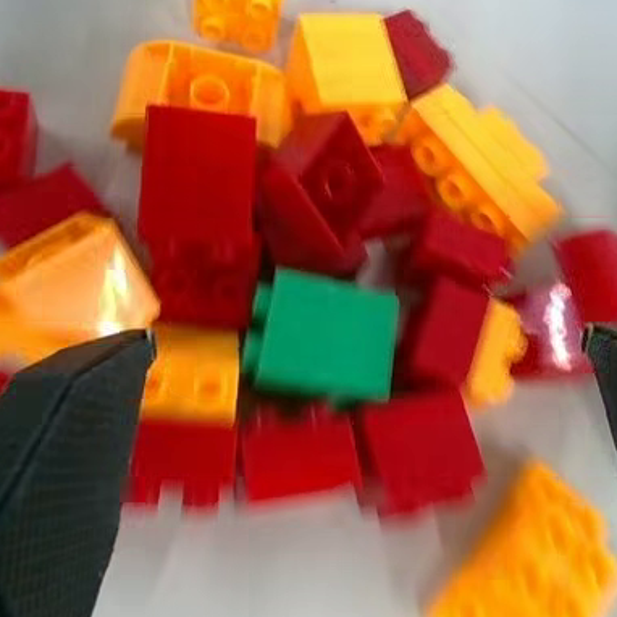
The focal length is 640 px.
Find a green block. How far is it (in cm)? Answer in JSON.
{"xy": [322, 335], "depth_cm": 16.8}
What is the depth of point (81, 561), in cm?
7.5
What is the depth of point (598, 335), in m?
0.102
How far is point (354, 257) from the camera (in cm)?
18.4
